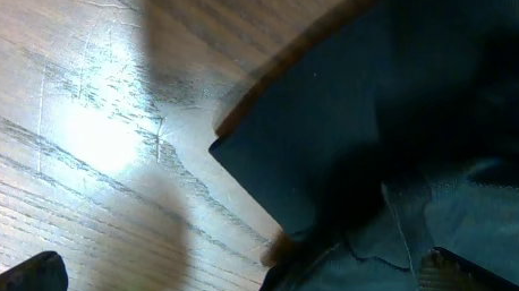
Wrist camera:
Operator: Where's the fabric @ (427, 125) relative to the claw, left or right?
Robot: Right, judging by the image.
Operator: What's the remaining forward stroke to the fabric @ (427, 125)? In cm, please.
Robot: Approximately 8.5 cm.
